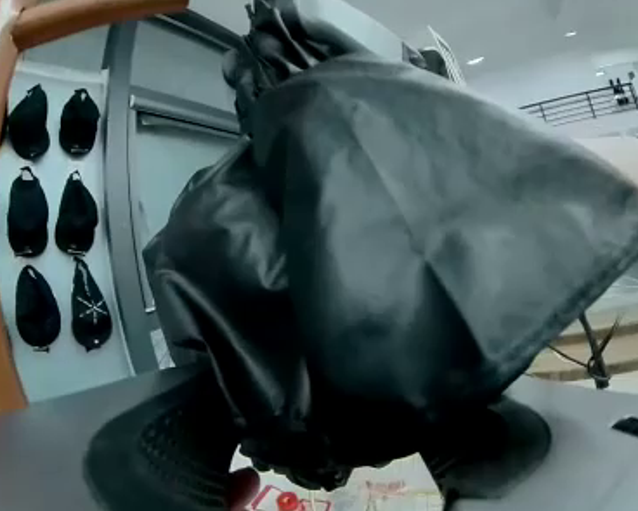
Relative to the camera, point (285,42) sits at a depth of 0.09m.
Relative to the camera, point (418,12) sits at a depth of 1.48m.
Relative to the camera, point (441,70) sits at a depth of 0.14m.
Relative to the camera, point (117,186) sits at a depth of 0.73m.
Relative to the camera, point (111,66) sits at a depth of 0.69m.
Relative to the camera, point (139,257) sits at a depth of 0.79m.
